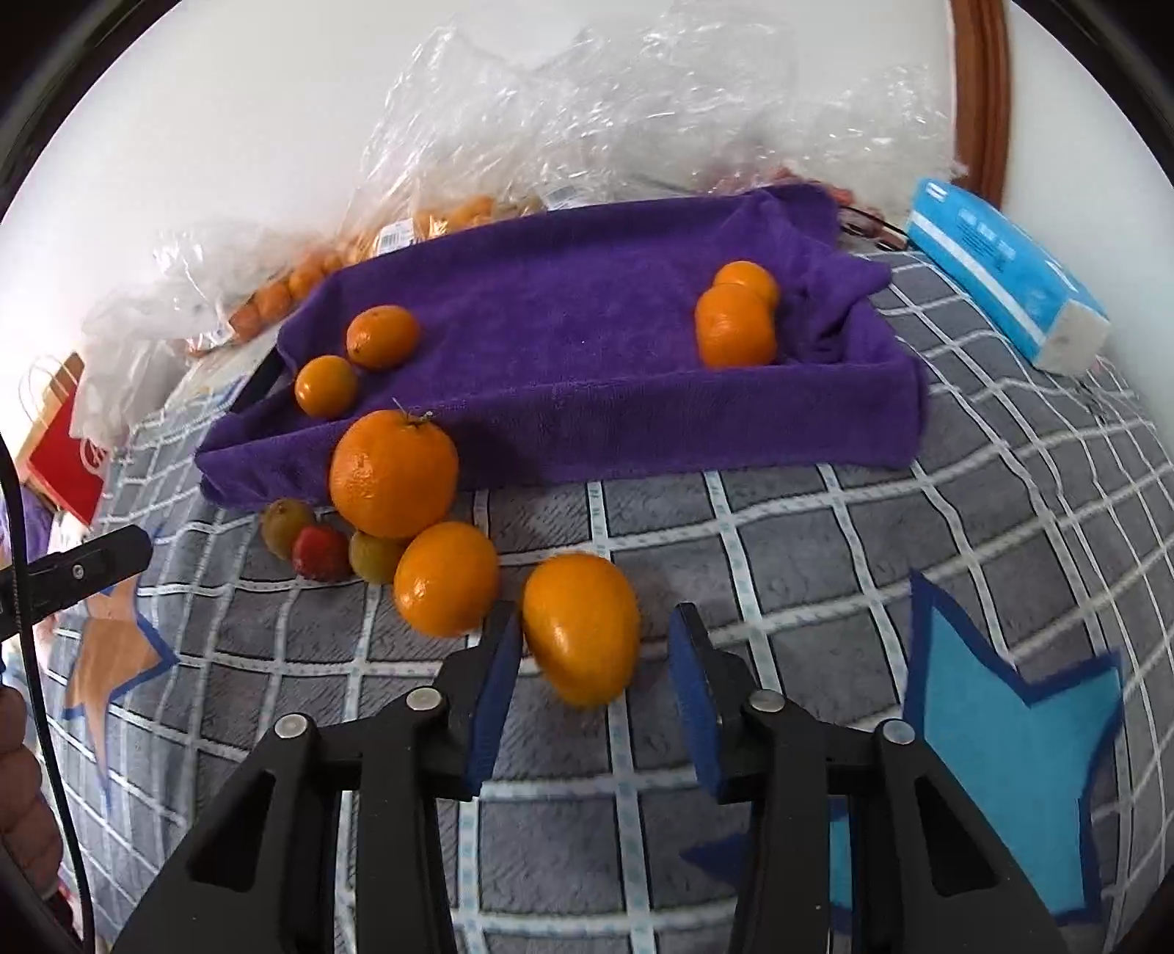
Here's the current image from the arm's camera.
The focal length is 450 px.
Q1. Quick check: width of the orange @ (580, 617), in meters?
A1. 0.029 m or so.

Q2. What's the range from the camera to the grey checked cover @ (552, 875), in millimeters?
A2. The depth is 83 mm.

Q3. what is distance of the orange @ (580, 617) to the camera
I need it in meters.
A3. It's roughly 0.103 m from the lens.

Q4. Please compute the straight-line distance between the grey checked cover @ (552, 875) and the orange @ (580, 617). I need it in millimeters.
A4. Approximately 69 mm.

